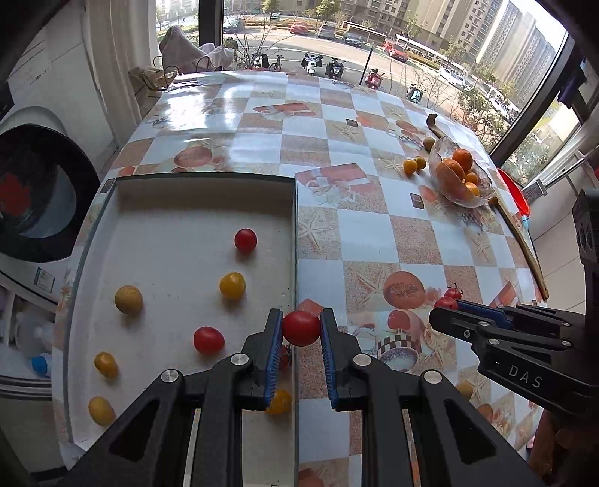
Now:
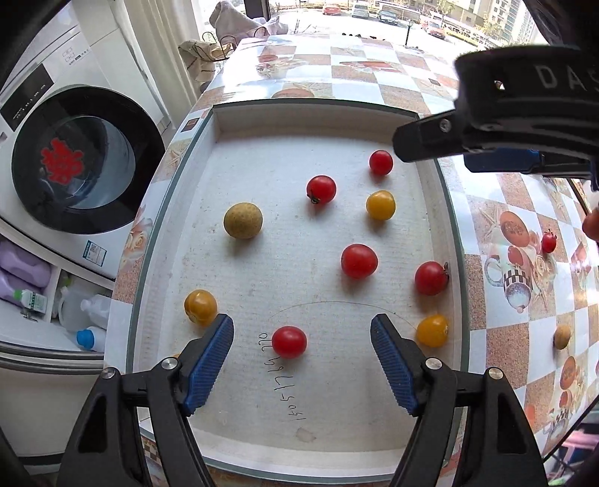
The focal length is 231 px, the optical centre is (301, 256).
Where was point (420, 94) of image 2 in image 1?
[326, 142]
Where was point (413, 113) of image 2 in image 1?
[291, 179]
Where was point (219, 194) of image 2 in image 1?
[118, 269]
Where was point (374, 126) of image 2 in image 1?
[253, 194]
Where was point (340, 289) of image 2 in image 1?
[197, 360]
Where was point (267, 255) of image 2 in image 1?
[147, 328]
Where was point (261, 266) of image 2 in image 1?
[143, 337]
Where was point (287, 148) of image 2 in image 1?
[171, 223]
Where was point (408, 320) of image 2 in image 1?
hidden
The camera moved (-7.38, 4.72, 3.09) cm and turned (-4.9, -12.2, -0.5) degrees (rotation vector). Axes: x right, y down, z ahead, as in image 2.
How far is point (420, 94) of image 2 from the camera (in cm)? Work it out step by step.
Same point in image 1: (326, 142)
Lens distortion: too large to triangulate
Estimated depth: about 24.2 cm
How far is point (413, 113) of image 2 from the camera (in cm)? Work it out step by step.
Same point in image 1: (291, 179)
Lens distortion: too large to triangulate
Estimated depth: about 17.6 cm
